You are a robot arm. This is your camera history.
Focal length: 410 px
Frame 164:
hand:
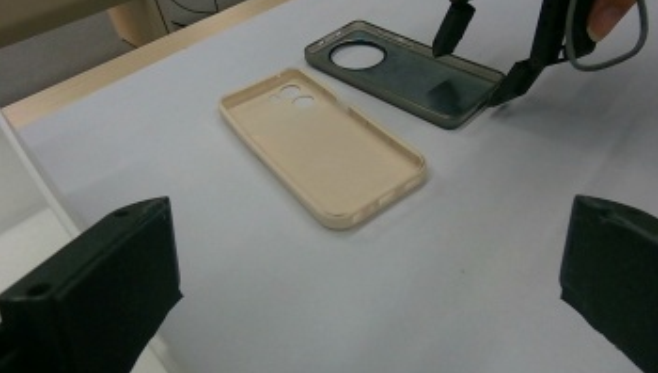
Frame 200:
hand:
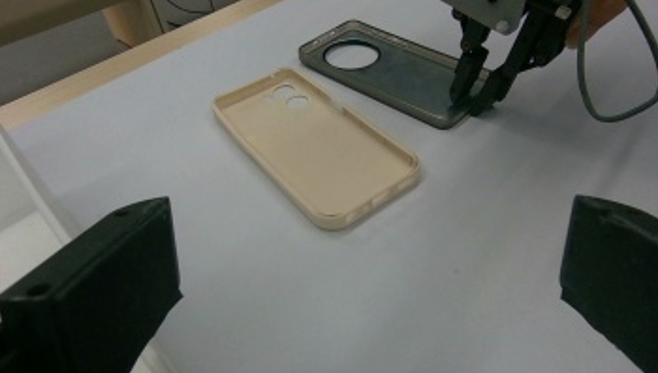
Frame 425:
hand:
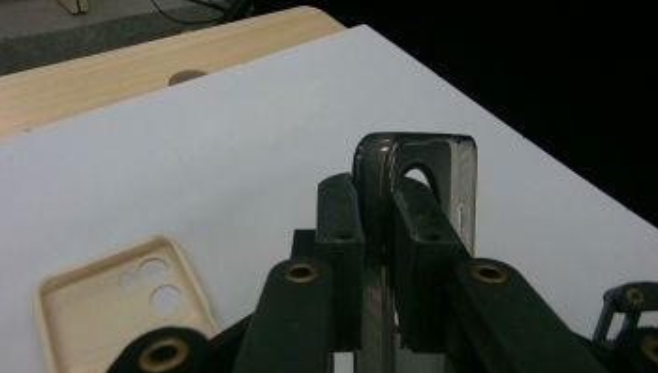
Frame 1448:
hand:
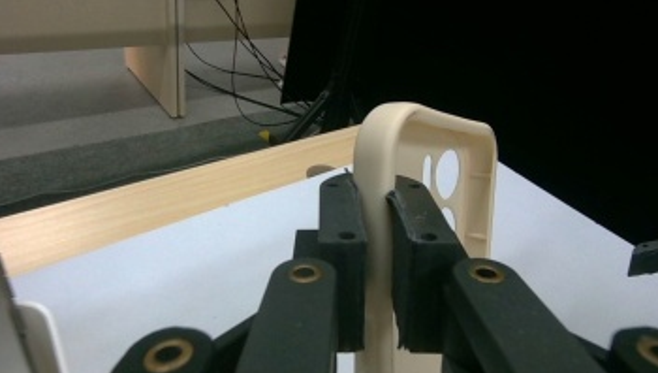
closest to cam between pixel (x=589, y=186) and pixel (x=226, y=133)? pixel (x=589, y=186)
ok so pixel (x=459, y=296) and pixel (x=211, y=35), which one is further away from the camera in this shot pixel (x=211, y=35)
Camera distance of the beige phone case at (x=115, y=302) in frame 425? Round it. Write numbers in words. twenty-four centimetres
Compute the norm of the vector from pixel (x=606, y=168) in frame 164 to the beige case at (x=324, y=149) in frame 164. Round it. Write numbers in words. nineteen centimetres
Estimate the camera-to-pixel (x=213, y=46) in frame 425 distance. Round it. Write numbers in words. forty-six centimetres
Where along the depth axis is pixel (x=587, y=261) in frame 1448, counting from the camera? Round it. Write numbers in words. forty-six centimetres
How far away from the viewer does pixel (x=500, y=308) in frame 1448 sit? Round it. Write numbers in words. six centimetres
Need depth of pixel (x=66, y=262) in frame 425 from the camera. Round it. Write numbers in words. twenty-five centimetres
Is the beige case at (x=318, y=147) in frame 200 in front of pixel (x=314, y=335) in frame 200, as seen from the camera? no
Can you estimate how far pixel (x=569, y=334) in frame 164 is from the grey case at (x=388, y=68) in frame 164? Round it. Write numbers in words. twenty-five centimetres
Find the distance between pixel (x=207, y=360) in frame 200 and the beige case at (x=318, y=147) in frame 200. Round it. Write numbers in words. sixteen centimetres
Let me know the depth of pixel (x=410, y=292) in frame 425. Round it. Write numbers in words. eight centimetres
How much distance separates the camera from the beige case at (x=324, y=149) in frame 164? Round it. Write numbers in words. twenty-nine centimetres
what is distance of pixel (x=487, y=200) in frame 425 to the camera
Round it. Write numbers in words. thirty-seven centimetres
